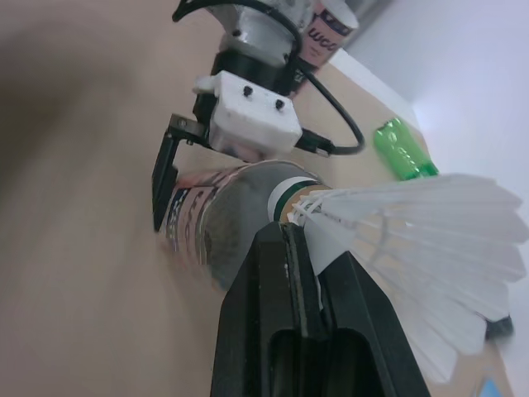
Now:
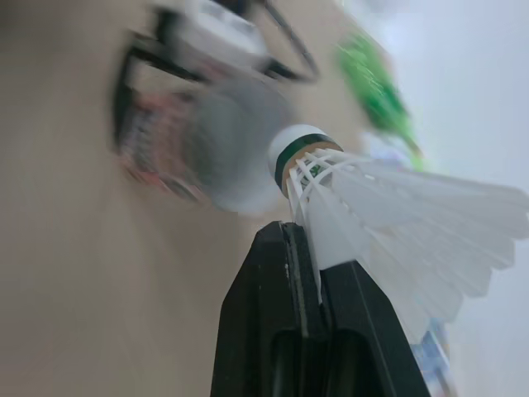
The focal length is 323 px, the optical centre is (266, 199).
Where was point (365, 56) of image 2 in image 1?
[399, 135]
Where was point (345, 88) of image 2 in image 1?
[381, 166]
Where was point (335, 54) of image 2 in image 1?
[368, 134]
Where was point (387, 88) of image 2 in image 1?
[425, 164]
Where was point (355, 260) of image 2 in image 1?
on the gripper
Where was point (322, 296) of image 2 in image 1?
on the gripper
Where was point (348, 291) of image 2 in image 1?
on the gripper
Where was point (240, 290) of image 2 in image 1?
on the gripper
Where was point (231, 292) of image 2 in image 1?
on the gripper
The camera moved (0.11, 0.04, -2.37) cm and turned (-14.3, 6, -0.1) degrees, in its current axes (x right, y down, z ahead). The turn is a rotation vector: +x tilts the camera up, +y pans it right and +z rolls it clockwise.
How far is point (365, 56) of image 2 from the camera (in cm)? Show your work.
In image 1: (399, 135)
Lens distortion: small
Corrected for the turn = (399, 135) rotated by (14.3, -6, 0.1) degrees = (370, 49)
Disparity in y = 49 - 56 = -7 px, too small to triangulate
Depth ≈ 56.4 cm
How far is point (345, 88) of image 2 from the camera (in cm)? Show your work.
In image 1: (381, 166)
Lens distortion: small
Corrected for the turn = (381, 166) rotated by (14.3, -6, 0.1) degrees = (350, 83)
Disparity in x = 350 - 345 = 5 px, too small to triangulate
Depth ≈ 57.4 cm
